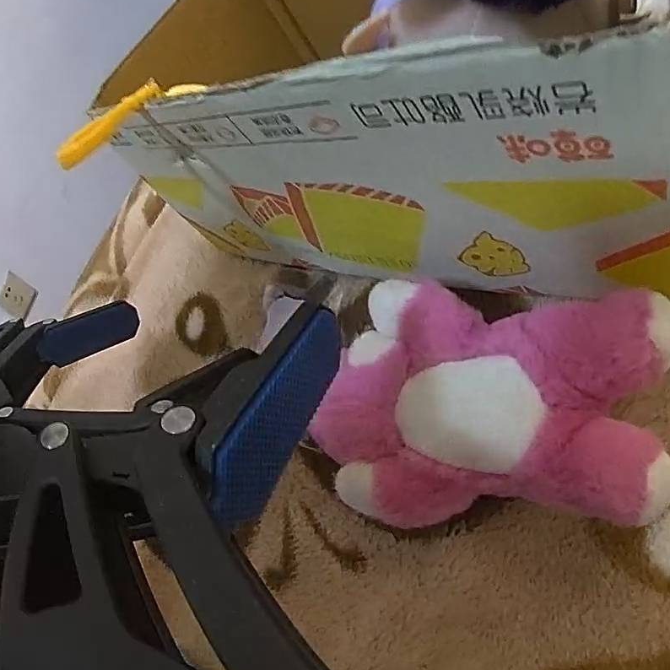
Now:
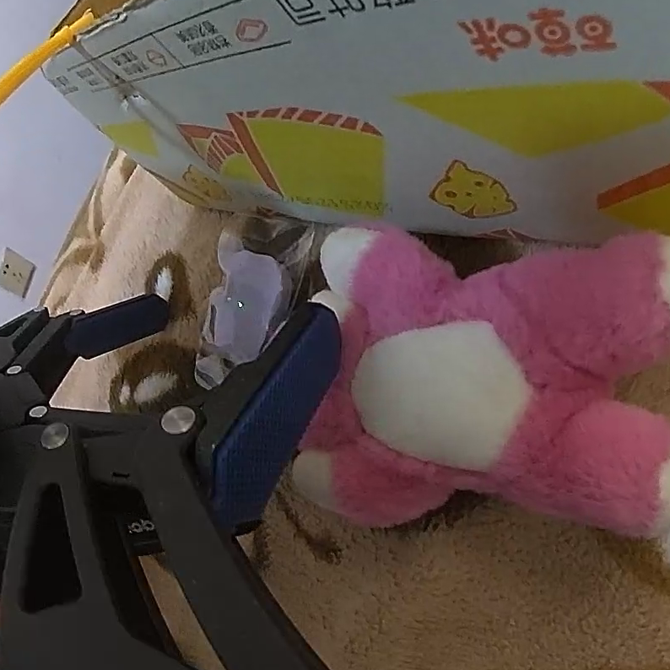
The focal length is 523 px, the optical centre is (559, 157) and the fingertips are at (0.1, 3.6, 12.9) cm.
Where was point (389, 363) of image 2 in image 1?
[429, 388]
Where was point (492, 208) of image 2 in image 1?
[509, 268]
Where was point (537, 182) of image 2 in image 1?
[549, 250]
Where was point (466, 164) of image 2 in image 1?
[491, 235]
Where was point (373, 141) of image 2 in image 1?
[416, 214]
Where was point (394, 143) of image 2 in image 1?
[433, 217]
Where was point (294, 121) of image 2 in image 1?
[347, 194]
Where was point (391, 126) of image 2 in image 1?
[433, 203]
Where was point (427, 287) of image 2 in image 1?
[462, 328]
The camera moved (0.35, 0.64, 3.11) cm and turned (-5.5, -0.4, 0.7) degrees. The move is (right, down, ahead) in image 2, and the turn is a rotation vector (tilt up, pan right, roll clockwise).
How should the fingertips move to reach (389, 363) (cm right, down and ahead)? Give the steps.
Same point in image 1: (429, 388)
Lens distortion: significant, but it mostly cancels in the depth
Corrected for the turn = (429, 388) rotated by (5.5, 0.4, -0.7) degrees = (440, 331)
Disparity in x = 440 − 389 = 51 px
Pixels from centre = 440 − 559 = -119 px
Depth = (focal length × move right − pixels from centre × move ahead) ÷ disparity = (523 × 0.35 − (-119) × 3.11) ÷ 51 = (183.05 − (-370.09)) ÷ 51 = 553.14 ÷ 51 = 10.8 cm
Right of the camera ≈ -3.9 cm
Down from the camera ≈ 4.7 cm
Offset = (right, down, depth) − fingertips = (-3.9, 4.7, 10.8) − (0.1, 3.6, 12.9) = (-4.0, 1.1, -2.1) cm
Between the fingers? maybe
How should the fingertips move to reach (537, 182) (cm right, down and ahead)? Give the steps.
Same point in image 1: (549, 250)
Lens distortion: small
Corrected for the turn = (549, 250) rotated by (5.5, 0.4, -0.7) degrees = (554, 199)
Disparity in x = 554 − 537 = 17 px
Pixels from centre = 554 − 559 = -5 px
Depth = (focal length × move right − pixels from centre × move ahead) ÷ disparity = (523 × 0.35 − (-5) × 3.11) ÷ 17 = (183.05 − (-15.55)) ÷ 17 = 198.6 ÷ 17 = 11.7 cm
Right of the camera = (x − centre x) × depth ÷ focal length = (537 − 559) × 11.7 ÷ 523 = -0.5 cm
Down from the camera = (y − centre y) × depth ÷ focal length = (182 − 157) × 11.7 ÷ 523 = 0.6 cm
Offset = (right, down, depth) − fingertips = (-0.5, 0.6, 11.7) − (0.1, 3.6, 12.9) = (-0.6, -3.0, -1.2) cm
Between the fingers? no
